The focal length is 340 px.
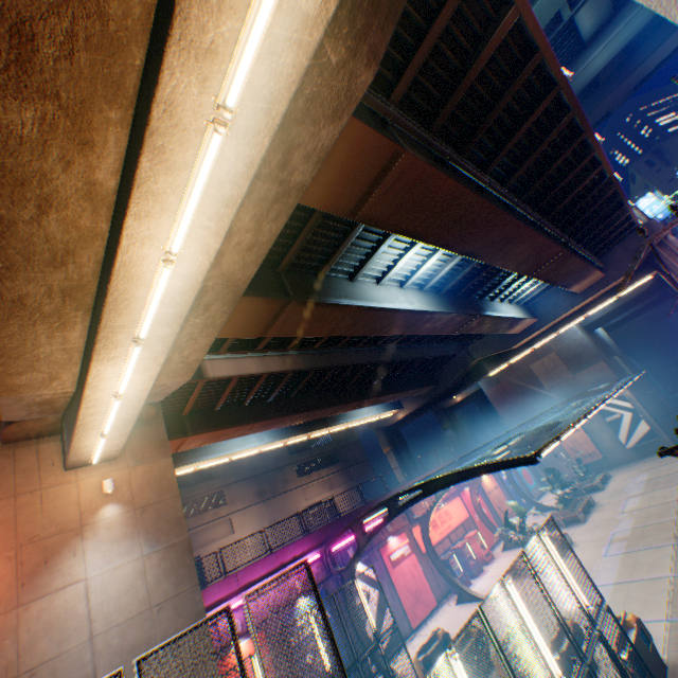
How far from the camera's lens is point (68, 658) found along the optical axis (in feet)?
29.9

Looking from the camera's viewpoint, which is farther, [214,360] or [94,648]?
[214,360]

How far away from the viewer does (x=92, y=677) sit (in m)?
9.15

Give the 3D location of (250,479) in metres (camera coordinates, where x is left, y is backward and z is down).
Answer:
(10.46, -40.09, 16.60)

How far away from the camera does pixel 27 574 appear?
9.53m

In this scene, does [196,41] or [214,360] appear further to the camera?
[214,360]

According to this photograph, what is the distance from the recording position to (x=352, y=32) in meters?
4.70

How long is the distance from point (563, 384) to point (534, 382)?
8.99ft

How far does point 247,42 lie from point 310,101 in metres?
1.59

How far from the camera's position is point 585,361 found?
34562 mm

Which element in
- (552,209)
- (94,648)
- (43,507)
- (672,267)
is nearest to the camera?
(94,648)

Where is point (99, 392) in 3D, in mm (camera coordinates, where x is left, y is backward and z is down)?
(5856, -8273, 1306)

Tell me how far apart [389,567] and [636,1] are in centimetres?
2449

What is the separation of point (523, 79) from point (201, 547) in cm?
4148

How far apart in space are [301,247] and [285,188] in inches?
183

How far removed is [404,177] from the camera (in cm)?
850

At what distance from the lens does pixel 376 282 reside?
15.2 m

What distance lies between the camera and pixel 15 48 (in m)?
3.51

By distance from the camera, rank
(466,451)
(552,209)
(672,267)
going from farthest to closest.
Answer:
(466,451) → (672,267) → (552,209)

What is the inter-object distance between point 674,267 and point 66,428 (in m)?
34.3

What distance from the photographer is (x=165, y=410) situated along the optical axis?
17484mm

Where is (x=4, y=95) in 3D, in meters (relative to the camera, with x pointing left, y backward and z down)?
(3.71, -3.77, -2.70)
